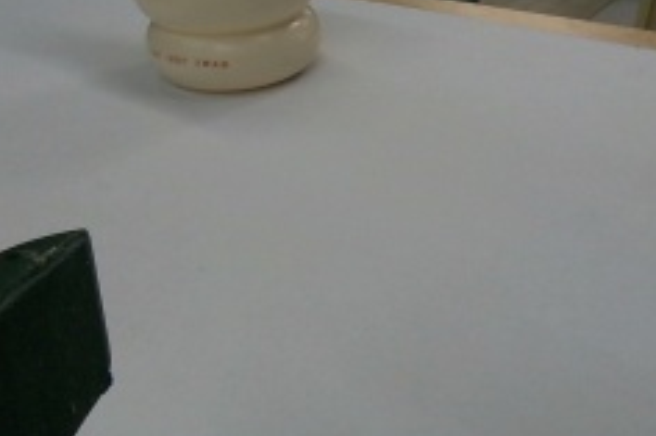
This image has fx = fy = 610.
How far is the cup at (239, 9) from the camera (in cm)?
32.8
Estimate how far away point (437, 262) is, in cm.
22.0
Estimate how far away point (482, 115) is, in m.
0.31
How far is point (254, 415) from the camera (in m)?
0.17
